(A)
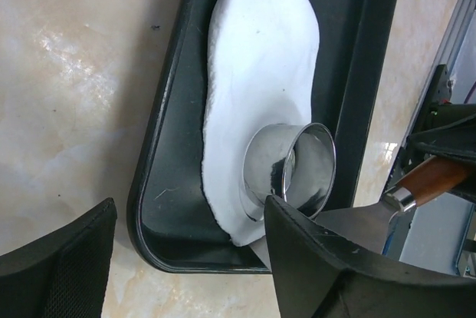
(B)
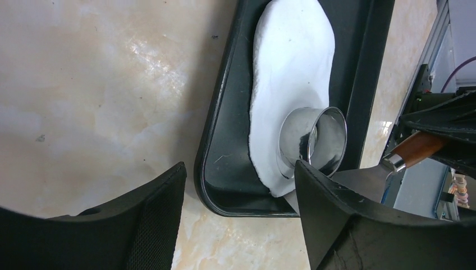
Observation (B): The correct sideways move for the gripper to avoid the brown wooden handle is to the left.
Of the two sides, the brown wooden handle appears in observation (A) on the right.
